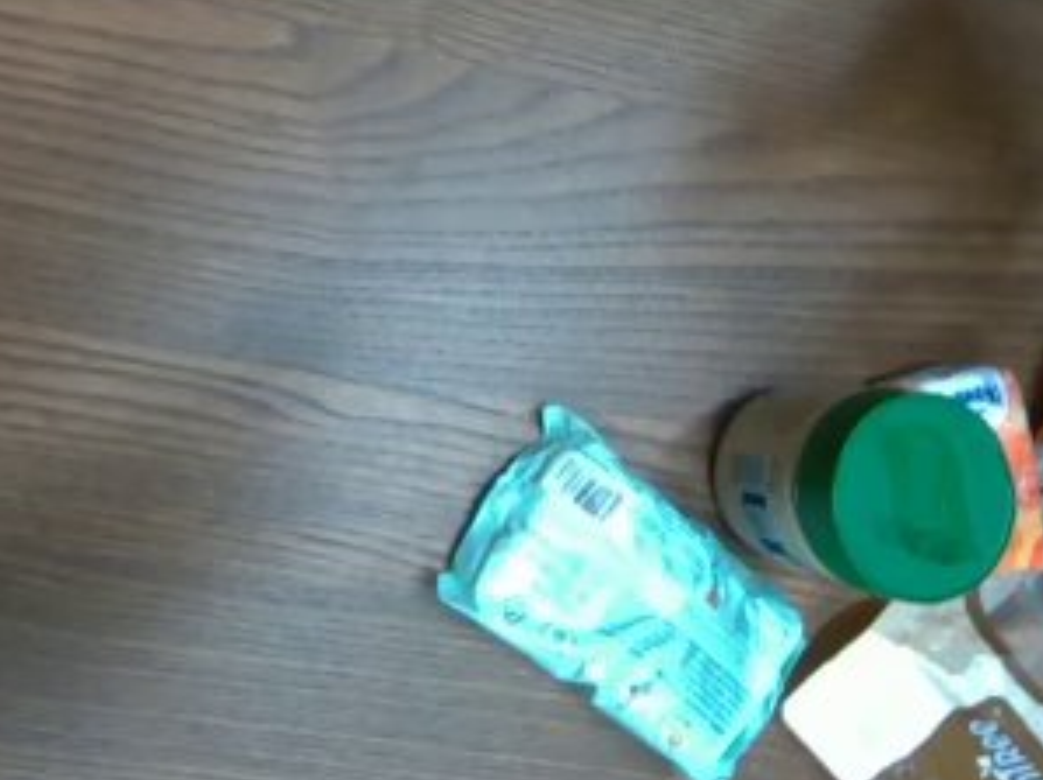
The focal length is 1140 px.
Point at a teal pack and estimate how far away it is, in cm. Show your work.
Position in the image: (589, 575)
Endpoints: (488, 493), (778, 702)
Size in the image = √((778 − 488)² + (702 − 493)²) = 357 px
True size ≈ 12.2 cm
Distance = focal length × true size / size in the image = 1140 × 12.2 / 357 = 39.0 cm
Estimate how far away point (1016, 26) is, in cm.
47.9
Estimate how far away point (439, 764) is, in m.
0.40
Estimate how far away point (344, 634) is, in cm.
39.4
